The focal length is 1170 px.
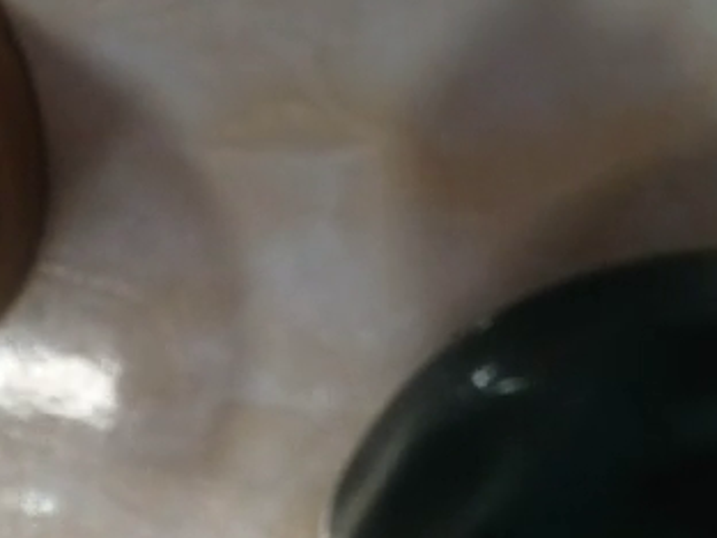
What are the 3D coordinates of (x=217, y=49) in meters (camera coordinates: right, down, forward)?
(-0.016, -0.024, 0.128)

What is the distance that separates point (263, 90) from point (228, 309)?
26 millimetres

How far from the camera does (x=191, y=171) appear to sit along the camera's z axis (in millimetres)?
132

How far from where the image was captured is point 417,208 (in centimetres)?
13.4

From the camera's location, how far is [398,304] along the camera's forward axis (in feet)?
0.45

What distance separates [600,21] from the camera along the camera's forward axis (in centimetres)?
12.9

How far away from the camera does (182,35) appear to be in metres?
0.13

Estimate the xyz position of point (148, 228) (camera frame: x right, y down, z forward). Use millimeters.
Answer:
(-24, -5, 133)

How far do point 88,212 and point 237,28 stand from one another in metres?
0.03

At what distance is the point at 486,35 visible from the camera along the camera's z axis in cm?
12.9

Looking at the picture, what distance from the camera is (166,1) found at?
126 millimetres

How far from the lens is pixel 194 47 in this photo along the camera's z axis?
0.419 feet

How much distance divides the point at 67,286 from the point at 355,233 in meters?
0.03

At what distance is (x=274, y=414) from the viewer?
0.14 metres

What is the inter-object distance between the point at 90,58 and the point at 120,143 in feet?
0.03

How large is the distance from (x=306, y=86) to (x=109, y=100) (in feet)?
0.07

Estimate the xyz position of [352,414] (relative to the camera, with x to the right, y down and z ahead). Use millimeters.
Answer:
(-1, 18, 141)

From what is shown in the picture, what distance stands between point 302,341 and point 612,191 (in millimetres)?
40
